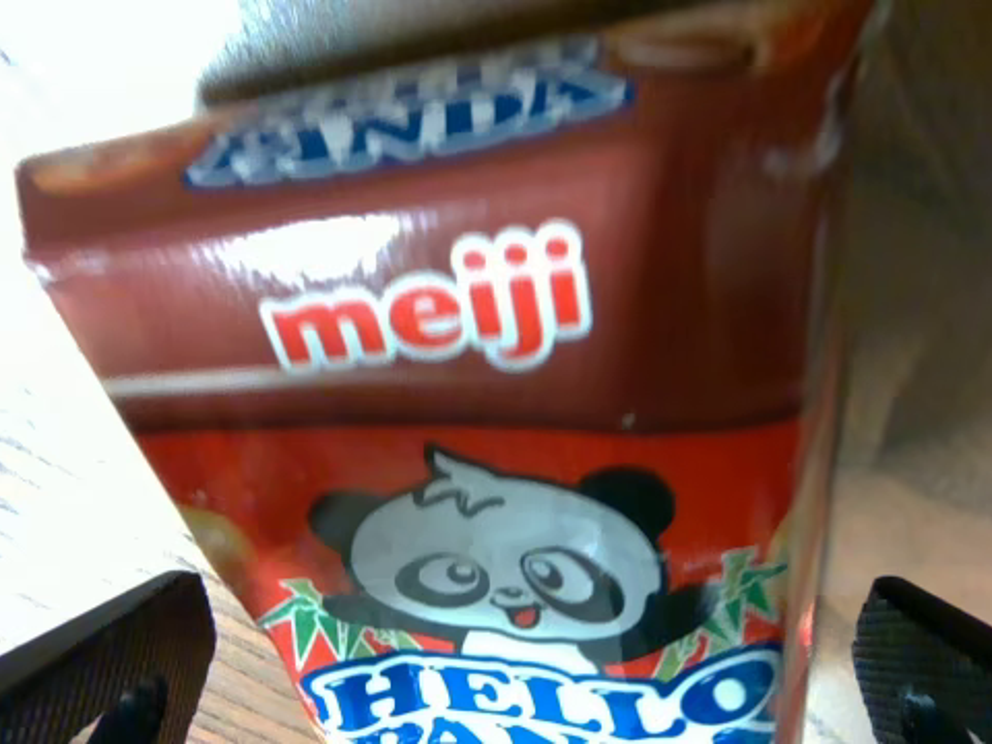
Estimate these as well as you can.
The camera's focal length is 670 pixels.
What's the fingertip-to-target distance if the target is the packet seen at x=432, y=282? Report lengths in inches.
roughly 2.5 in
